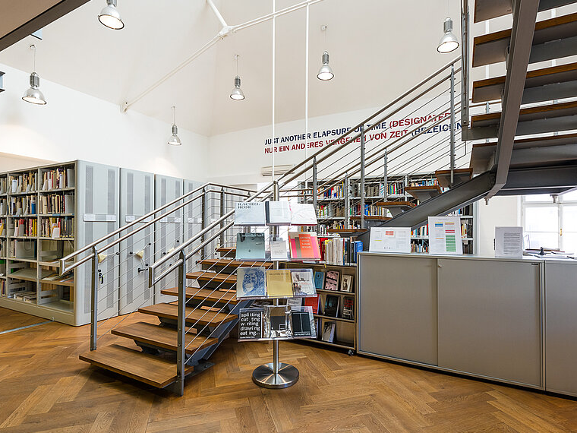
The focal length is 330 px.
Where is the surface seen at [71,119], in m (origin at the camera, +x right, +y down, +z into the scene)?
(-4.16, -1.85, 6.52)

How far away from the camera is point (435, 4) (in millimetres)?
5691

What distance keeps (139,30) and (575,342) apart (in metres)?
7.73

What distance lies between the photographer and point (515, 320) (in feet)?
9.10

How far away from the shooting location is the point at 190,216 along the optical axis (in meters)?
6.17

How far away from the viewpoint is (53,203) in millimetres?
5013

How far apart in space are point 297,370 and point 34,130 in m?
6.12

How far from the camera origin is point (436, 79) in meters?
6.65

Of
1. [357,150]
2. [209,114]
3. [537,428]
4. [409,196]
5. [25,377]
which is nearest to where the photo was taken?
[537,428]

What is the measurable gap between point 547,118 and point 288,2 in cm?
550

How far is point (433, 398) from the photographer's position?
2.58 meters

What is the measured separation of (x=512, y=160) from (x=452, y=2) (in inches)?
163

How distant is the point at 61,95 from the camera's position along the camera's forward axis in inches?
251

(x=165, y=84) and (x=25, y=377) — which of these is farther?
(x=165, y=84)

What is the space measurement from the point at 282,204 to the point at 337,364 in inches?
67.2

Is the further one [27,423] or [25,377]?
[25,377]

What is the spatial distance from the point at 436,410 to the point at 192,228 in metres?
4.93

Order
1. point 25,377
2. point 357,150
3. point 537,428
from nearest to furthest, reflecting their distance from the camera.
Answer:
point 537,428
point 25,377
point 357,150

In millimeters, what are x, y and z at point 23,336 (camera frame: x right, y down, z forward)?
(-3233, 1471, 4080)

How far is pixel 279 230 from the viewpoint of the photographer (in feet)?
10.4

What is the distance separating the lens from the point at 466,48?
270cm

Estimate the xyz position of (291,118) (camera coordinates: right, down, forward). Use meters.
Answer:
(0.09, -2.37, 8.24)

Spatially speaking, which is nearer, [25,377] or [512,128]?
[512,128]
